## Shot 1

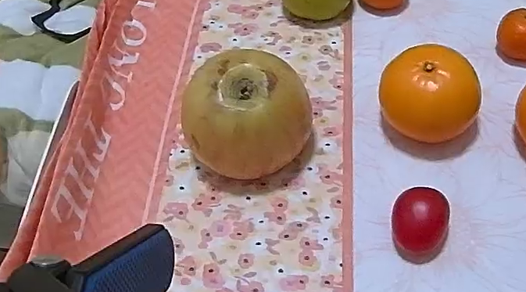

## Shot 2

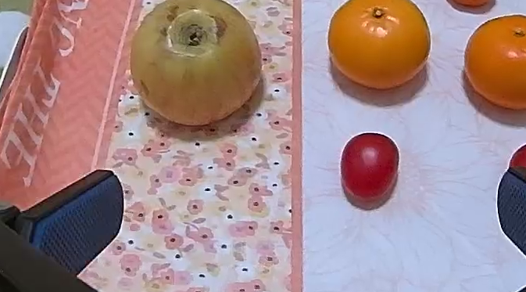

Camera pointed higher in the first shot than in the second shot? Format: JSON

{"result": "yes"}

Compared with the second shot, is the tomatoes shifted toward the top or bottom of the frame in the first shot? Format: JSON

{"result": "bottom"}

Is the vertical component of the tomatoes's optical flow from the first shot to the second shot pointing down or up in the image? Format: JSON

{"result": "up"}

